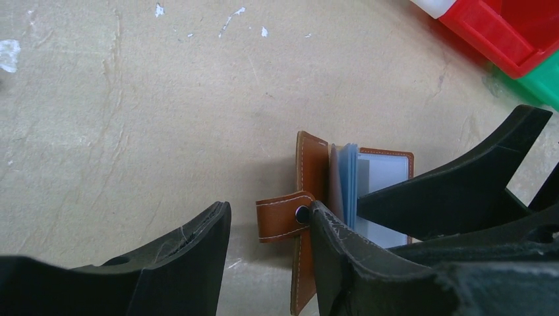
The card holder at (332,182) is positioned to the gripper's right.
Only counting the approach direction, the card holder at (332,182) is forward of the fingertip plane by 2.6cm.
